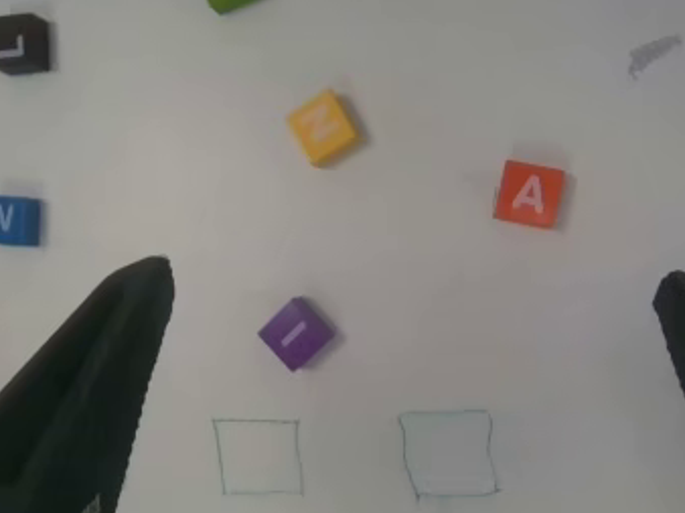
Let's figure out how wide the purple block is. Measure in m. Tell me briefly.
0.031 metres

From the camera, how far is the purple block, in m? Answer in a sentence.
The depth is 0.360 metres.

